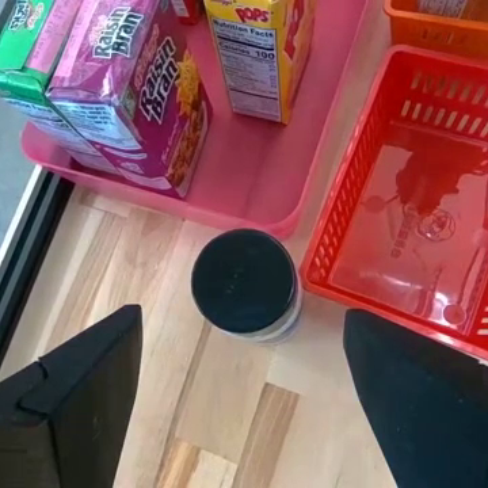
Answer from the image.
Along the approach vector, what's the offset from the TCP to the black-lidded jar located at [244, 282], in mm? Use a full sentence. The forward offset of the black-lidded jar located at [244, 282] from the gripper's fingertips along the tool axis is 71 millimeters.
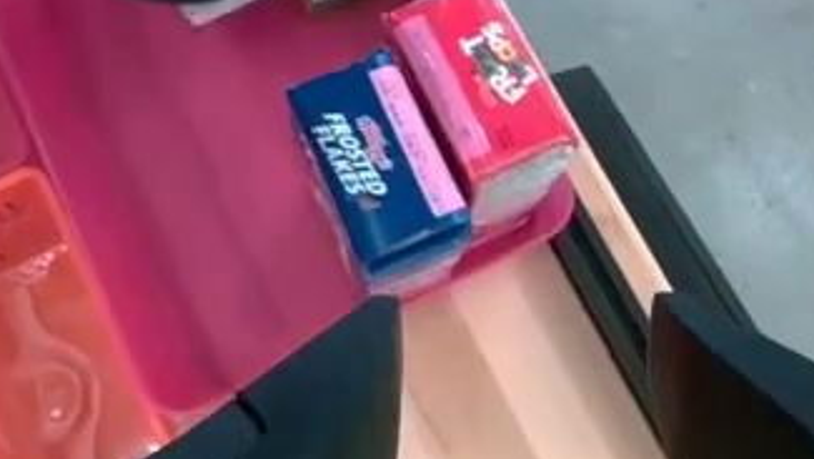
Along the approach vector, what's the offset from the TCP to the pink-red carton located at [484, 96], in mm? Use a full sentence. The forward offset of the pink-red carton located at [484, 96] from the gripper's fingertips along the tool axis is 172 millimeters.
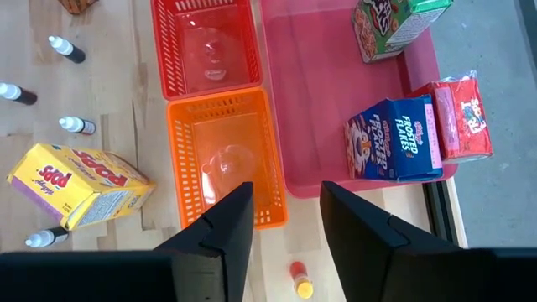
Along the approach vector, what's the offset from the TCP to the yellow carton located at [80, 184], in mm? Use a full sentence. The forward offset of the yellow carton located at [80, 184] from the gripper's fingertips along the tool axis is 104 millimeters.
